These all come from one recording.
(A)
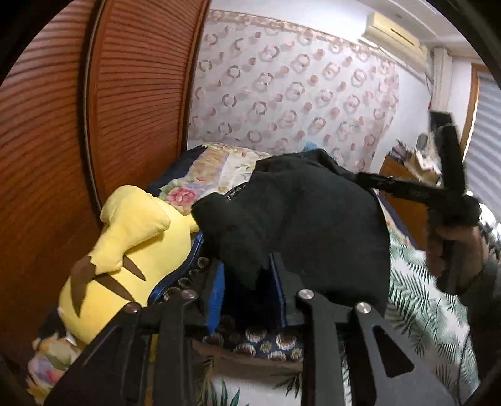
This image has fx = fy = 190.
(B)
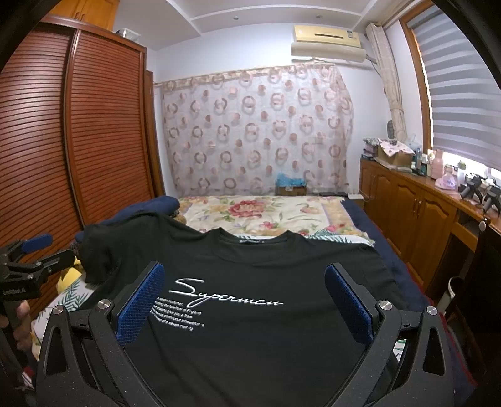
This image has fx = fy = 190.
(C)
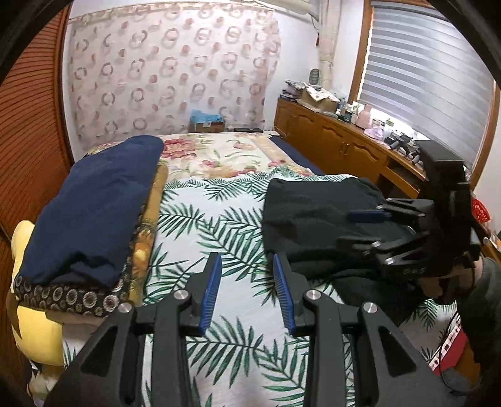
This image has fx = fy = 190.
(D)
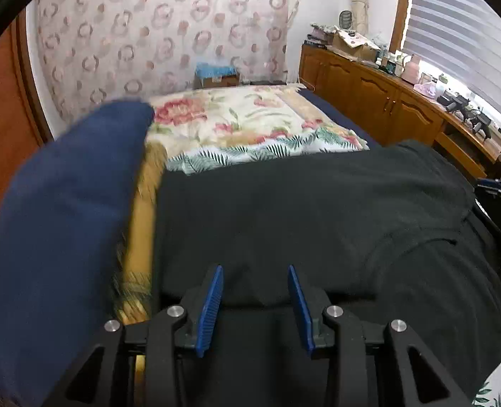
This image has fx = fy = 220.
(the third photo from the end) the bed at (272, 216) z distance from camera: 1.24m
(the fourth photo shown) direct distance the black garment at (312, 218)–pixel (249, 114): 0.87m
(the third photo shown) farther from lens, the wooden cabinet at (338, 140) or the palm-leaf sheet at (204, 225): the wooden cabinet
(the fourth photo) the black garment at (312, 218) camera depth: 0.20m
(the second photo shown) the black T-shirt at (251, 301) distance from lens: 0.29m
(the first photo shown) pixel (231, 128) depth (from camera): 1.88m
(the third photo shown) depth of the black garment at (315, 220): 0.29m
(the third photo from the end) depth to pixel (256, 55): 1.70m
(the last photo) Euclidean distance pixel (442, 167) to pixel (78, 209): 0.49m
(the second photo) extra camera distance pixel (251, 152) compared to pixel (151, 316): 1.88m
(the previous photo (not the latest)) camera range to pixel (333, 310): 0.07m
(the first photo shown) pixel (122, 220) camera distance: 0.28m
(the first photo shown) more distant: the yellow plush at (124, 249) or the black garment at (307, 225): the yellow plush
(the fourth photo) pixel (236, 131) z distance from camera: 0.84m
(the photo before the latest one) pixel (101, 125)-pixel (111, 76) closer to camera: pixel (111, 76)
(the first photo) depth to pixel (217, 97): 1.70m
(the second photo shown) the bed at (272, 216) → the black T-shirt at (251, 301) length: 0.97m
